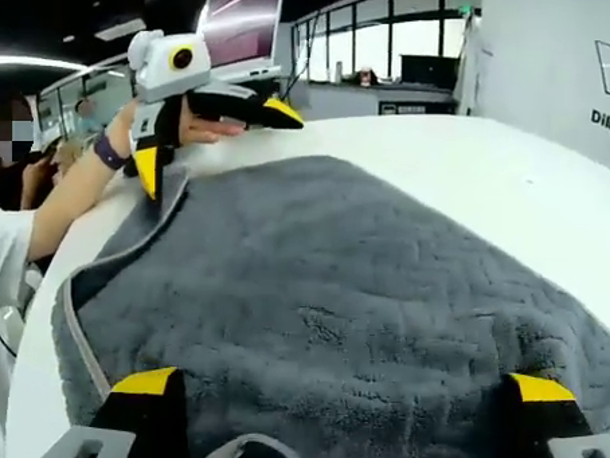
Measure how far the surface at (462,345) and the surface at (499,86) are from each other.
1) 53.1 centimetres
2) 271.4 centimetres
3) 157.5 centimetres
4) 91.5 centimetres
2

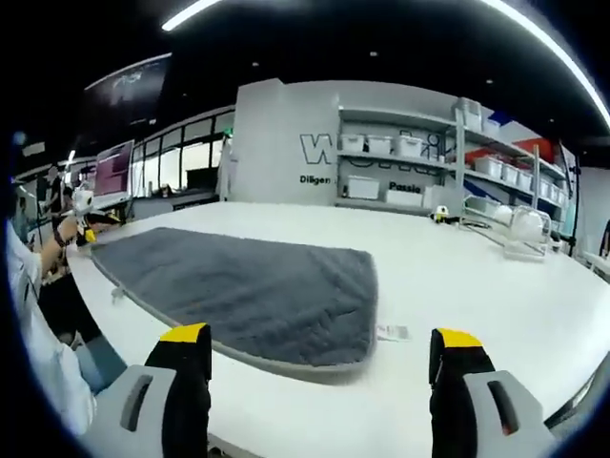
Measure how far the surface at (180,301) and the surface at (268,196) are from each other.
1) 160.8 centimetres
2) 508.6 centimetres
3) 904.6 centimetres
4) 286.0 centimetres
4

